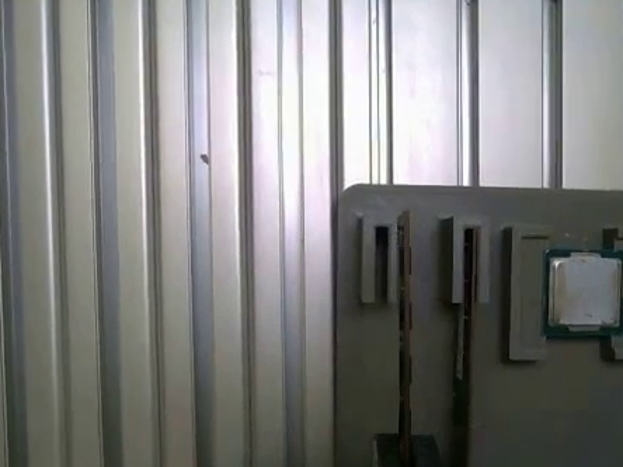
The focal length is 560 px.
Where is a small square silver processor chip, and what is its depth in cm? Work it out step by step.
Pixel: (583, 296)
Edges: (585, 251), (585, 334)
Apparent span = 334 - 251 = 83 px
Real span ≈ 3.5 cm
Distance from the camera = focal length * real span / apparent span = 560 * 3.5 / 83 = 23.6 cm
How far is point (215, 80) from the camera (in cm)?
23.7
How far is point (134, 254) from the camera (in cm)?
23.6
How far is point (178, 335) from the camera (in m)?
0.239
